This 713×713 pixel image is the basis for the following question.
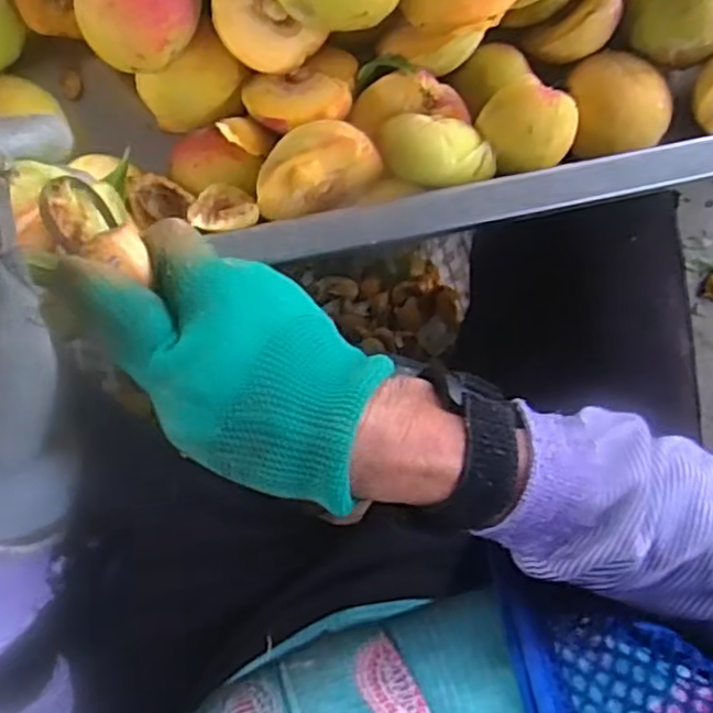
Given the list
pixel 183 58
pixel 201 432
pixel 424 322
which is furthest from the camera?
pixel 424 322

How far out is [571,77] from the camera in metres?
0.399

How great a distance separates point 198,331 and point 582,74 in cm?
28.2

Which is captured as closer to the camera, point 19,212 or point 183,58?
point 19,212

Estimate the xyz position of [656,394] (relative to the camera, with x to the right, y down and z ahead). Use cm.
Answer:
(18.4, 2.1, 44.4)

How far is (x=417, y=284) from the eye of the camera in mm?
690

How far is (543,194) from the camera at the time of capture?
37.2cm

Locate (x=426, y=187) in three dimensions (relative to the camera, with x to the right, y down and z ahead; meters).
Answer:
(0.038, -0.092, 0.382)

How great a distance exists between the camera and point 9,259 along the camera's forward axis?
0.743ft

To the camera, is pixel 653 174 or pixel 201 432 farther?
pixel 653 174

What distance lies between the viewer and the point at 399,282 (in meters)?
0.675

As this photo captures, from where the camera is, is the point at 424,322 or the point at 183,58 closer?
the point at 183,58

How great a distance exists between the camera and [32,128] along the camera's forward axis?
0.833 ft

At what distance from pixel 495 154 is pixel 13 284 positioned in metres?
0.247

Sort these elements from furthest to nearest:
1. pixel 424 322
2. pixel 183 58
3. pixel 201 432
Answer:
pixel 424 322, pixel 183 58, pixel 201 432

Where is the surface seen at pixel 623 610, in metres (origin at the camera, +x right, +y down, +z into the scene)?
(0.099, 0.092, 0.275)

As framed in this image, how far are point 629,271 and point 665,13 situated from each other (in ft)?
0.492

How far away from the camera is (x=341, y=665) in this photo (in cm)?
28.5

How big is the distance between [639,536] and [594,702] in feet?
0.182

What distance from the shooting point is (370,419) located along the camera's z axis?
25.3 cm

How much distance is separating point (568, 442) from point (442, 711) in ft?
0.333

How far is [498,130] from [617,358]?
16.3 centimetres

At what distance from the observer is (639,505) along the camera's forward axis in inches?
10.24
